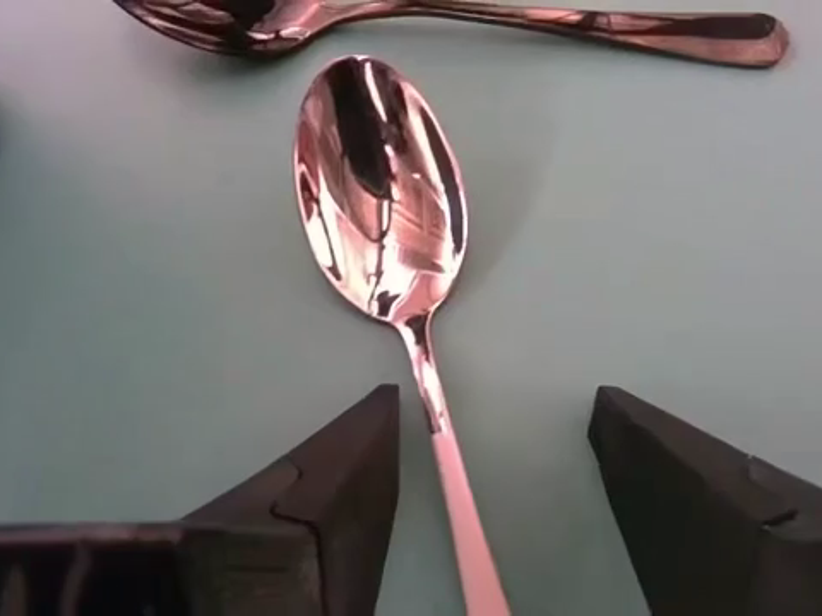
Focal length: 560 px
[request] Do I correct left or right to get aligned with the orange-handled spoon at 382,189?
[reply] left
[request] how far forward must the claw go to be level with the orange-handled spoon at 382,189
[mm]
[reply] Looks like 7 millimetres.
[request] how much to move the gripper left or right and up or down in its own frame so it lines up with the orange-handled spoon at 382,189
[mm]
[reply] It's 22 millimetres to the left and 42 millimetres up in the gripper's frame.
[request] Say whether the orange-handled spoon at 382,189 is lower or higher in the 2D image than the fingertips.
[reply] In the 2D image, the orange-handled spoon at 382,189 appears higher than the fingertips.
